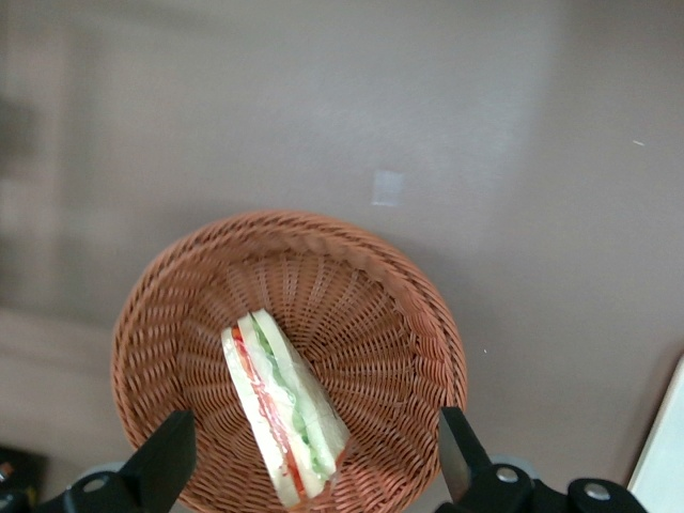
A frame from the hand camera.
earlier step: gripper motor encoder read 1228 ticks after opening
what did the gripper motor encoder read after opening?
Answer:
it read 1228 ticks.
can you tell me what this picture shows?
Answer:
a wrapped sandwich is lying in a round reddish-brown woven basket on a grey surface, with black gripper fingers reaching in from the bottom of the view.
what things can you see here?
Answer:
there's a woven basket, a wrapped sandwich, two black gripper fingers, and part of a pale white object at the right edge.
How far off is the basket at (375, 320) from whoever took this picture? (Unit: inches)
Answer:
It's roughly 14.7 in from the lens.
